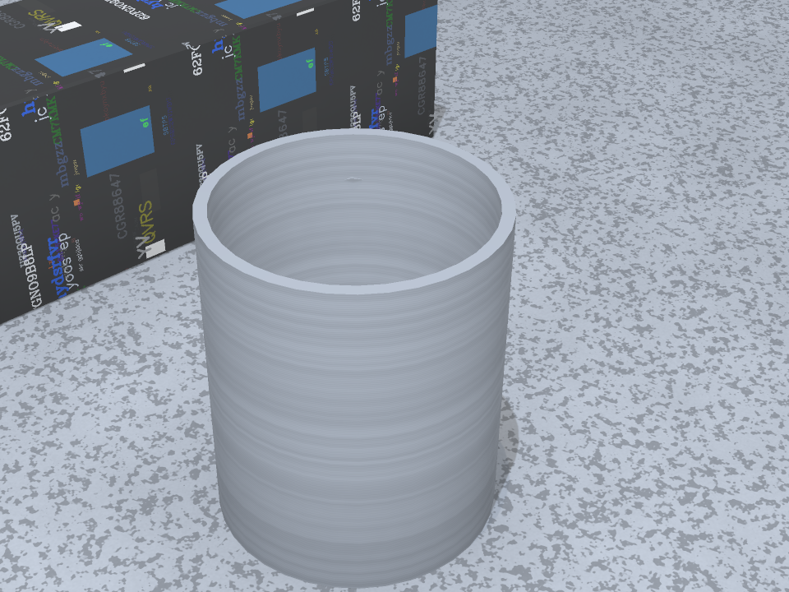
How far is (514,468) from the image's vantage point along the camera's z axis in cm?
31.9

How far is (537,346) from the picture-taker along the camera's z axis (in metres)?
0.362

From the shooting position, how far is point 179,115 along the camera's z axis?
379 mm

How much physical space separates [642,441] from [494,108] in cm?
19.7

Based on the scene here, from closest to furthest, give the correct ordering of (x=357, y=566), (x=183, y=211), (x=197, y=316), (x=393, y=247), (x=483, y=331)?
1. (x=483, y=331)
2. (x=357, y=566)
3. (x=393, y=247)
4. (x=197, y=316)
5. (x=183, y=211)

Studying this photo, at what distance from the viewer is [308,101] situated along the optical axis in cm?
41.4

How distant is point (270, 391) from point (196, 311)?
0.122 meters

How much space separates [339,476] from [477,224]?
67 mm

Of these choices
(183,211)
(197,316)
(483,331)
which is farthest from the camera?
(183,211)

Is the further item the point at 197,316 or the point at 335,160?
the point at 197,316

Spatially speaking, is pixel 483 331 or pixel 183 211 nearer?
pixel 483 331

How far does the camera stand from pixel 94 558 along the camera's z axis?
11.50 inches

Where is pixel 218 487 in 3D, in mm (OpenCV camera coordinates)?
(-43, 47, 304)

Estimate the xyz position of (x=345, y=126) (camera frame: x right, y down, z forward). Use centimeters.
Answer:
(-1.7, -5.9, 43.1)

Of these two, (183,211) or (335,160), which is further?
(183,211)

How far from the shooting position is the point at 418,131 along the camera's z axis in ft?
1.507

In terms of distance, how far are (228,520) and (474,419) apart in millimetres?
69

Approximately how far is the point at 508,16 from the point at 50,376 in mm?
303

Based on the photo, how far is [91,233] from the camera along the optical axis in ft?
1.231

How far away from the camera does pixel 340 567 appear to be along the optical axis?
0.282 metres

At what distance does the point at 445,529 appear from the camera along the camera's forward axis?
28.5cm

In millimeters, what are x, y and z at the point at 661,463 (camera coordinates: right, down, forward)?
(69, 43, 321)

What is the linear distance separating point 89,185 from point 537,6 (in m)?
0.279
